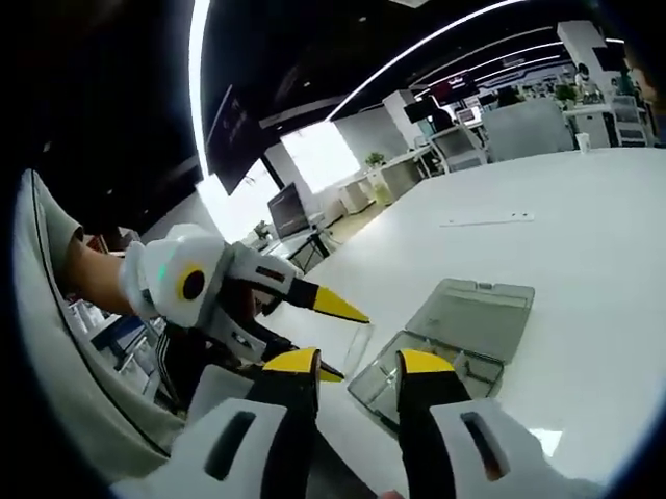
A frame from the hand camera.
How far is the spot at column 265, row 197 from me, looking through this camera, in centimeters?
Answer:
439.9 centimeters
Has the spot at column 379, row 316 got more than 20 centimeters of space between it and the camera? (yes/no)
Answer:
yes
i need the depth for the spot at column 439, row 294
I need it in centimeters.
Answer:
33.1 centimeters
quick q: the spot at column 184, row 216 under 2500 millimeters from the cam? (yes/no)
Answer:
no
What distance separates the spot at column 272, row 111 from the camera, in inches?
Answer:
134.5 inches
